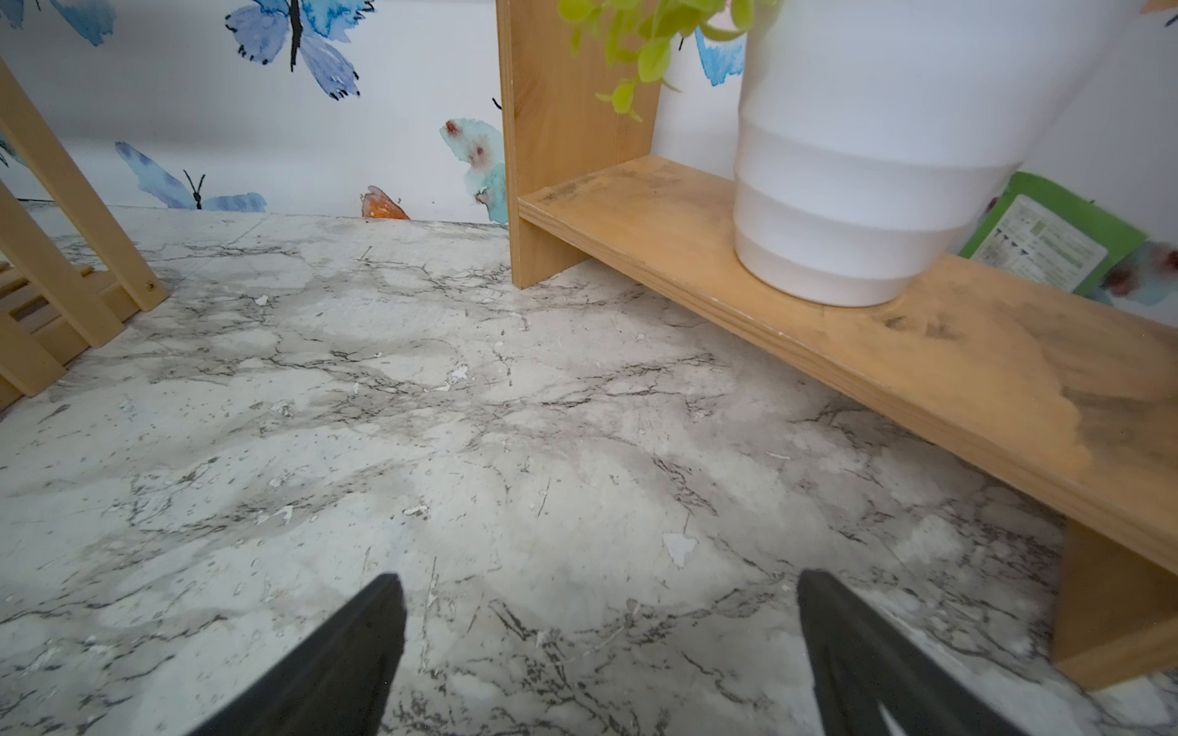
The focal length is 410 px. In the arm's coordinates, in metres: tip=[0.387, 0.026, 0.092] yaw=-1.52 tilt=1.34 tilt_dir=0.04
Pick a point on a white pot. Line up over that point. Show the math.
White pot: at (894, 161)
Spot straight below the gripper: (581, 709)
Error right in the image ≈ 0.111 m
Error up in the image ≈ 0.129 m
Image right, in the arm's axes = (cos(yaw), sin(yaw)) = (cos(-1.52), sin(-1.52)) = (0.051, -0.999)
Image up, in the arm's axes = (-sin(yaw), cos(yaw)) = (0.999, 0.051)
Move = error right × image right + error up × image up = 0.111 × (0.051, -0.999) + 0.129 × (0.999, 0.051) = (0.135, -0.104) m
New position = tip + move = (0.387, 0.026) + (0.135, -0.104) = (0.522, -0.078) m
Distance to move = √(0.135² + (-0.104)²) = 0.170 m
Lined up before moving (within 0.02 m)? 0.170 ≥ 0.02, so no
